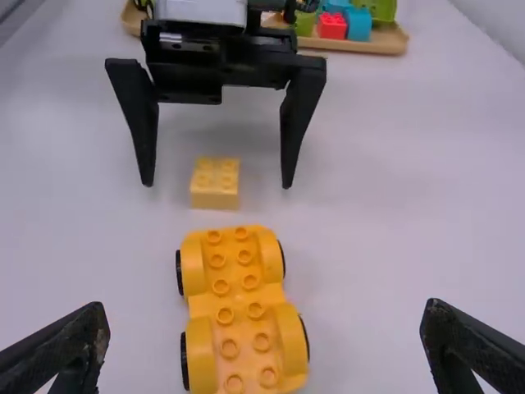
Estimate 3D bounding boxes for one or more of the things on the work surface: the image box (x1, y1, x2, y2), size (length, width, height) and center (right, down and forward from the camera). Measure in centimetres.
yellow toy brick: [189, 157, 240, 210], [3.3, 3.2, 2.1], [-3.4, -0.8, 23.4] cm

